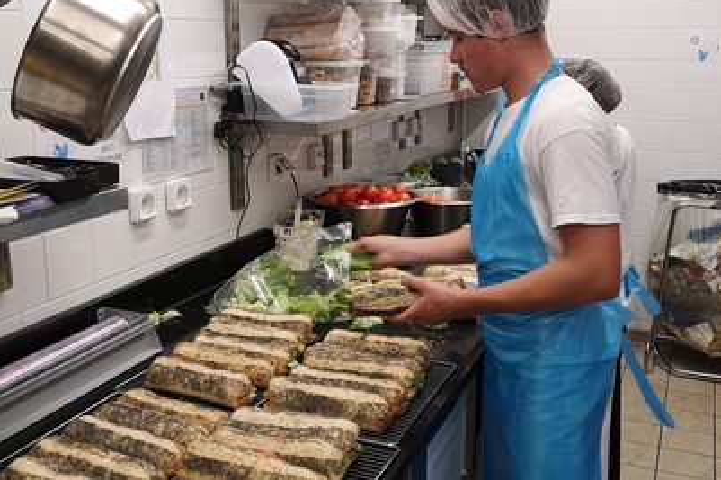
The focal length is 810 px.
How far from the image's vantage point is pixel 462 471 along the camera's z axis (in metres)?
2.05

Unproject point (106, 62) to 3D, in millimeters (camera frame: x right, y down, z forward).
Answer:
(-386, -271, 1241)

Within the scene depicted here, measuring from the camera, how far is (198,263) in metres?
2.35

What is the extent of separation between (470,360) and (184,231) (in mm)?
930

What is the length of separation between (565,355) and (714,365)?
9.33 ft

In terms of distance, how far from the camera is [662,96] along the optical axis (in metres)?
4.42

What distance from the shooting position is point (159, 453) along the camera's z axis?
1.41m

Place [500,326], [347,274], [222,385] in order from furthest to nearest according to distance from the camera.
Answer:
[347,274]
[500,326]
[222,385]

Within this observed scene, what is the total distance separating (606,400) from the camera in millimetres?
2022

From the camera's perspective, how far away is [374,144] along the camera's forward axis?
11.9ft

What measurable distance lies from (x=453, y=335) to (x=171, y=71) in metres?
1.03

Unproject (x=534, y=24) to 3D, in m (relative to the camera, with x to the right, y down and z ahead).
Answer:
(0.40, -0.50, 1.88)

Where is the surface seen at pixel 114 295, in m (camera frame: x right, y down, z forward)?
(-0.61, 0.14, 2.01)

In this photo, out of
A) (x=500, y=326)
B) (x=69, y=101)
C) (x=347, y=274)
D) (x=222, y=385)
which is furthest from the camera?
(x=347, y=274)

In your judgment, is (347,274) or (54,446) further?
(347,274)

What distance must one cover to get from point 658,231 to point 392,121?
1.61 metres

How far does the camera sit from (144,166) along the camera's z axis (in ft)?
7.03

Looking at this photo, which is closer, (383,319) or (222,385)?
(222,385)

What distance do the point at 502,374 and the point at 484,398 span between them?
0.41 ft

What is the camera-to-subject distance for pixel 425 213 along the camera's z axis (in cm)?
318

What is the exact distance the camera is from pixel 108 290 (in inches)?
81.3

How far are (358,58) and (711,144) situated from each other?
2591 mm

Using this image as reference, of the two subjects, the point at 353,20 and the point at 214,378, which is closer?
the point at 214,378
